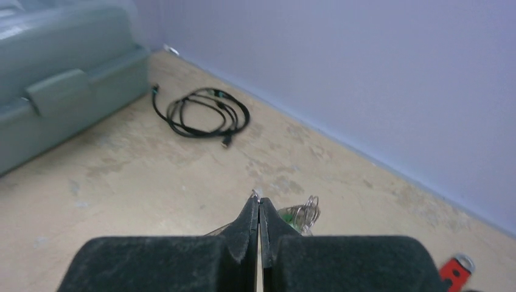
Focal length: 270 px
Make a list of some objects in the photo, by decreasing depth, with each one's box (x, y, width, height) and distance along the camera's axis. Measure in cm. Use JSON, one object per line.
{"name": "black coiled cable", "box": [152, 85, 98, 62], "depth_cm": 60.5}
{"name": "gray plastic toolbox", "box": [0, 4, 149, 171], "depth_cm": 44.0}

